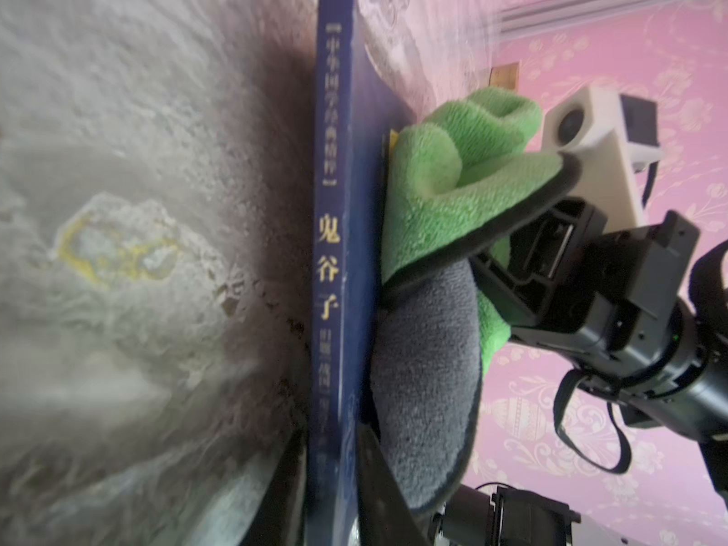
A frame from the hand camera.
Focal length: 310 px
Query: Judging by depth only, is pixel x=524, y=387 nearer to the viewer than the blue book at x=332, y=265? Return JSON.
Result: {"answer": false}
